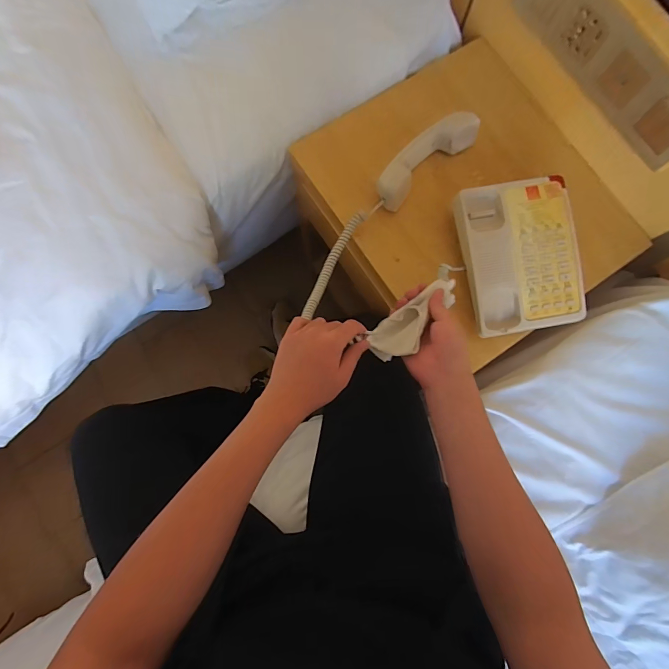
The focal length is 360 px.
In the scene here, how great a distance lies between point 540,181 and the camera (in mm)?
559

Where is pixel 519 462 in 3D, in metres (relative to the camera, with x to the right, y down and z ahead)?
(0.286, 0.198, 0.543)

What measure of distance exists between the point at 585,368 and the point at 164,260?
2.287ft

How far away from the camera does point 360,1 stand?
65.3cm

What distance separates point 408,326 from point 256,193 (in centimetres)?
42.0

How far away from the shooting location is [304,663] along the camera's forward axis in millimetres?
292

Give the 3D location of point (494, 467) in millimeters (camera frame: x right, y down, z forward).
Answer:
(167, 139, 367)

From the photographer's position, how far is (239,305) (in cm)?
119.5

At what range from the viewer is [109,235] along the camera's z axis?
1.844 feet

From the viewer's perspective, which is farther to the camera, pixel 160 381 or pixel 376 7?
pixel 160 381

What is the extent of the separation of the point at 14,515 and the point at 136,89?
1.319m

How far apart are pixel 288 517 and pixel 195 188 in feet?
1.832

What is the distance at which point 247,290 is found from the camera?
1183 mm

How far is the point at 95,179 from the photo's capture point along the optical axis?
0.559 m

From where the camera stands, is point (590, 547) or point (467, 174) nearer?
point (590, 547)

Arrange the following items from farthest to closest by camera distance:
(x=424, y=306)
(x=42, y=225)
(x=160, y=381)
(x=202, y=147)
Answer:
(x=160, y=381), (x=202, y=147), (x=42, y=225), (x=424, y=306)

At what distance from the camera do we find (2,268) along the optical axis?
0.539 meters

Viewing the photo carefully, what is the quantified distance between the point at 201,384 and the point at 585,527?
1050 mm

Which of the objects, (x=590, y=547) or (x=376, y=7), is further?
(x=376, y=7)

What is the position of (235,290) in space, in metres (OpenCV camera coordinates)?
(-0.318, -0.140, 1.176)

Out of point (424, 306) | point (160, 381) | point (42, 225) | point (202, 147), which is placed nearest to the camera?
point (424, 306)

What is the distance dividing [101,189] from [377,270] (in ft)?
1.436

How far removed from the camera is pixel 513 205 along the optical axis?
0.549 meters
